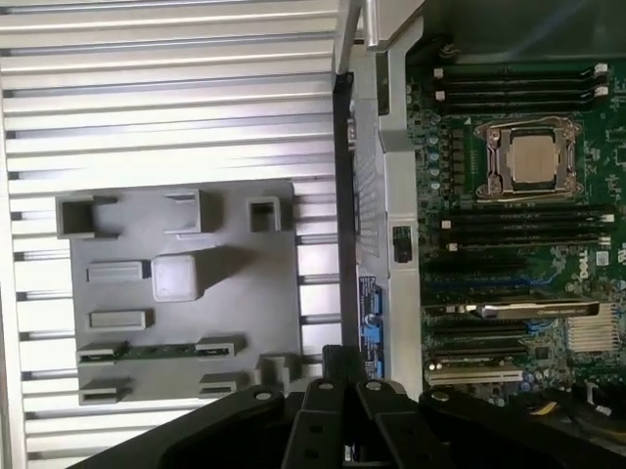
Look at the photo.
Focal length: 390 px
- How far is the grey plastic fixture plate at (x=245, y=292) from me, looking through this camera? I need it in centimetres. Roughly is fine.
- Depth: 37 centimetres.
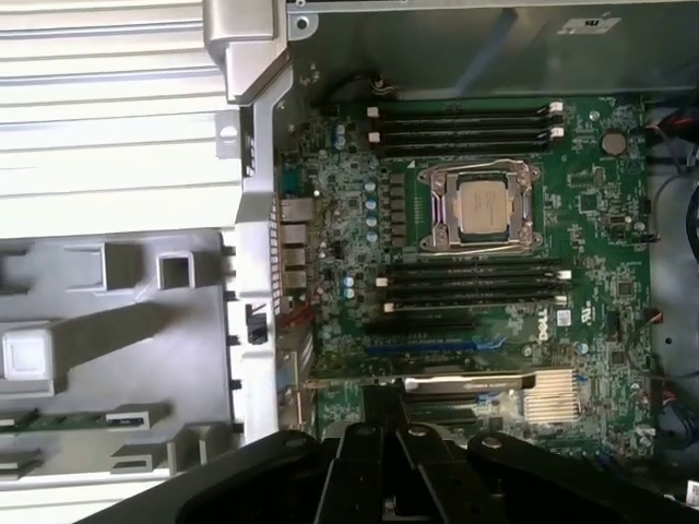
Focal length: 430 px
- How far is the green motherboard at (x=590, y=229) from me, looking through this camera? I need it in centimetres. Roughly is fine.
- Depth: 36 centimetres.
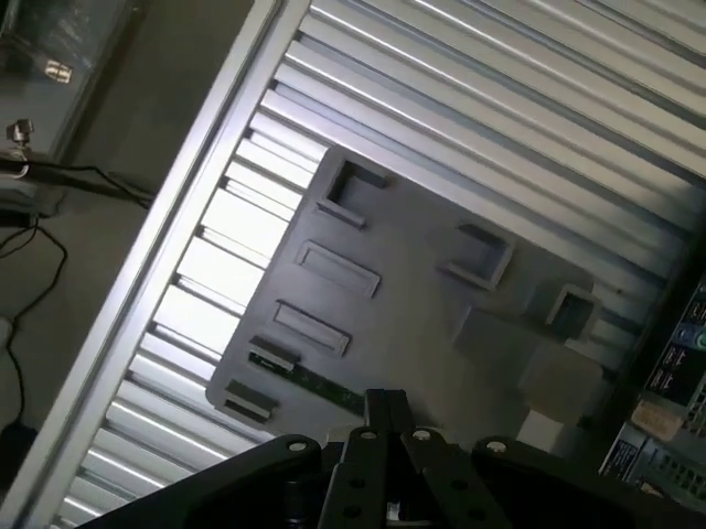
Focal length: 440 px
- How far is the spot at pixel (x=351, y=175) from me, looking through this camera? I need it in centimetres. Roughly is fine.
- Depth: 31 centimetres.
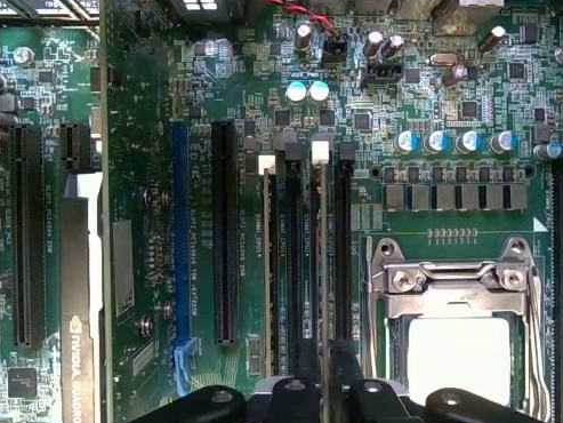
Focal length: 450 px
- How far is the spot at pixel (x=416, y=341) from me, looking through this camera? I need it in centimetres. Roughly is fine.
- Depth: 18 centimetres.
